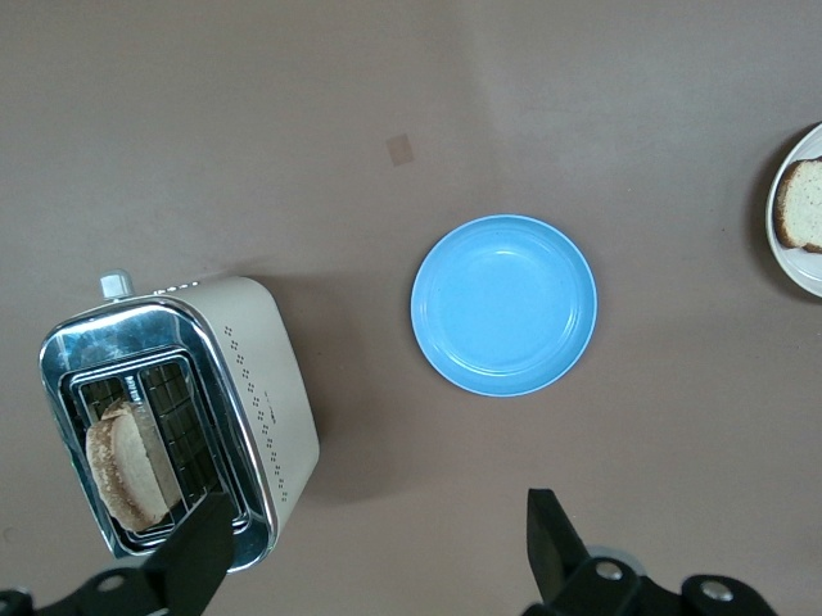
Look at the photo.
Would you need to add to the toaster's x-coordinate to reach the centre's x? -> yes
Which side of the image is free of the toaster, left or right? -> right
